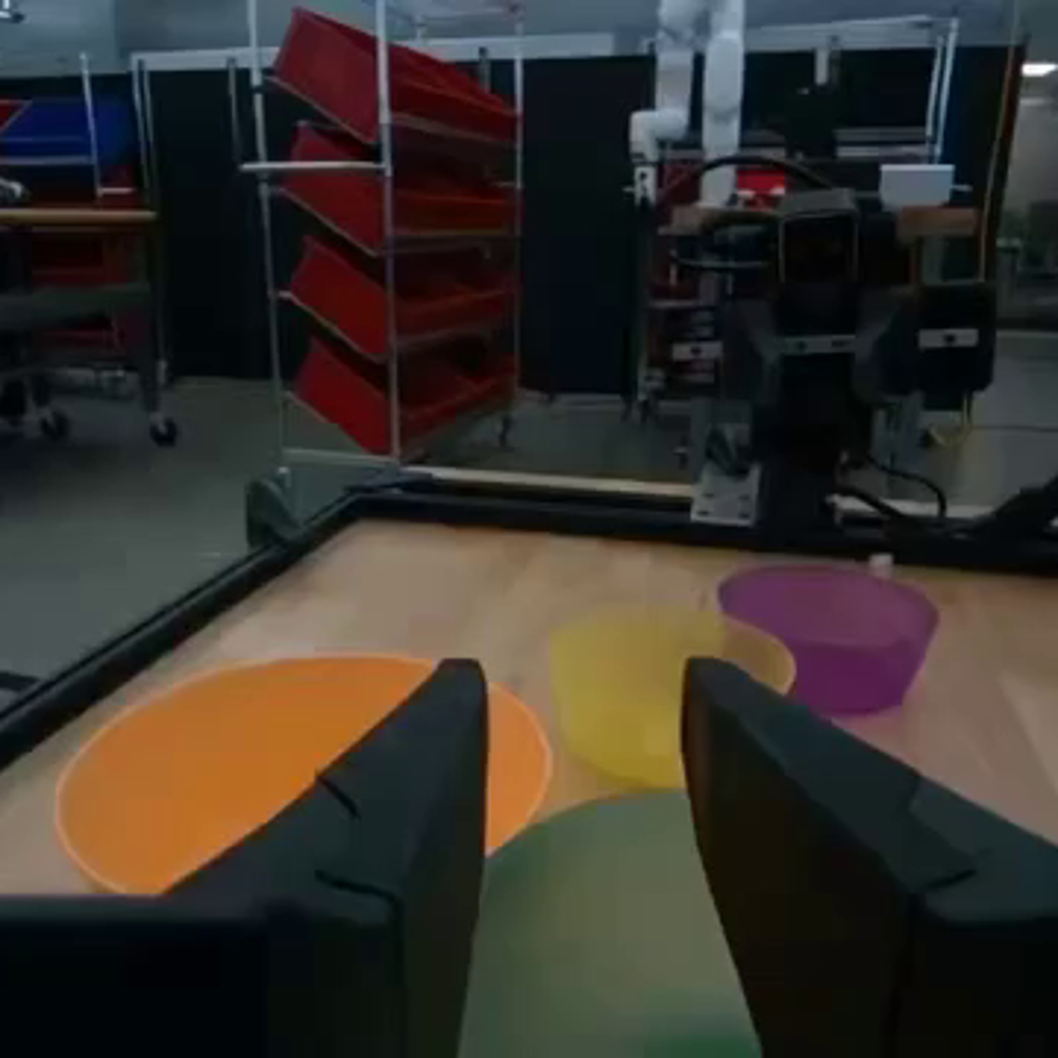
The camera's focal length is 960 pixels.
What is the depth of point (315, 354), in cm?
268.0
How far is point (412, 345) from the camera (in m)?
2.67
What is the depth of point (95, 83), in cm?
358.8
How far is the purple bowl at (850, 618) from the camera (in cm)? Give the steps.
True size ≈ 11.2 cm
Opposite edges: (721, 601), (919, 667)
Apparent size = √((919 − 721)² + (667 − 601)²) = 209 px
Distance = focal length × true size ÷ apparent size = 960 × 11.2 ÷ 209 = 51.4 cm
